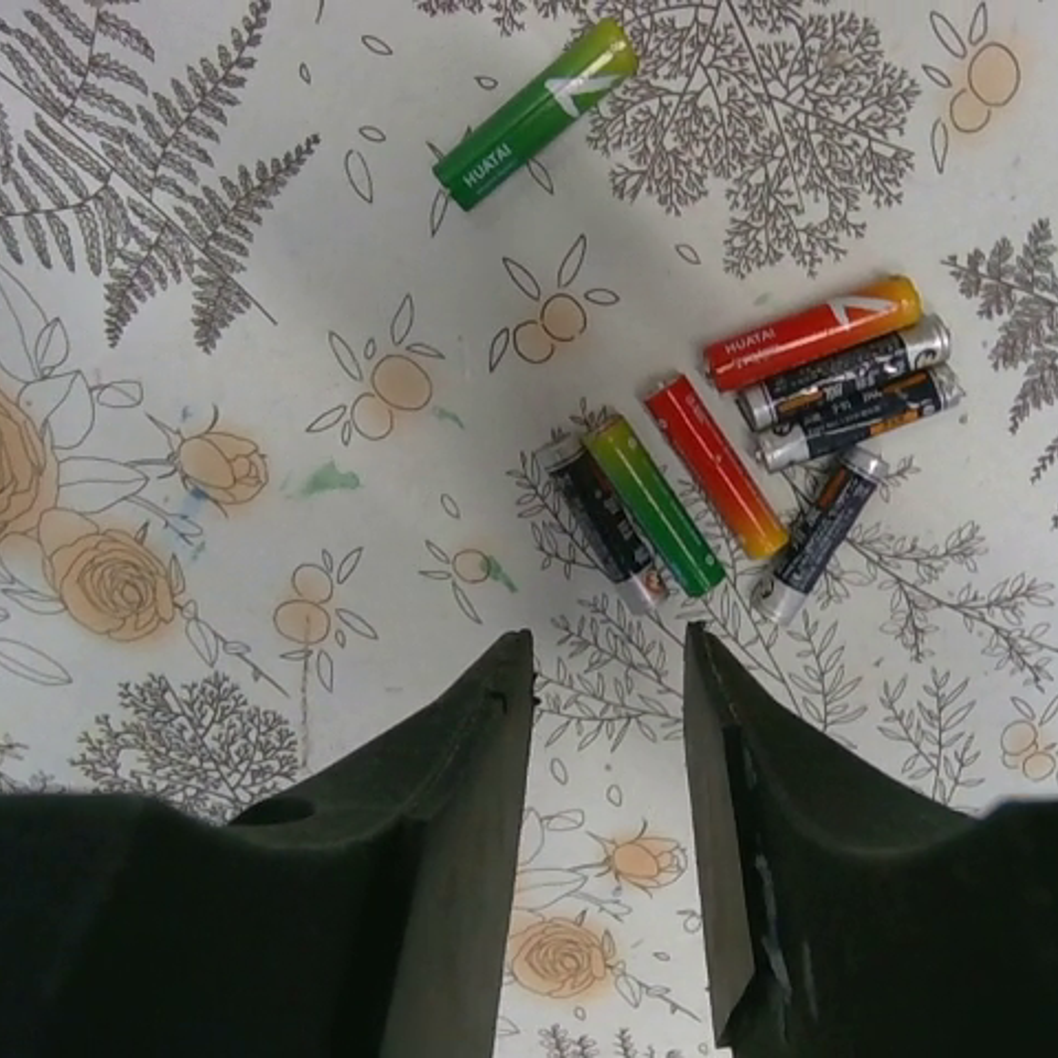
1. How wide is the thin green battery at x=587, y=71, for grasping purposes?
I'd say 1.0 centimetres.
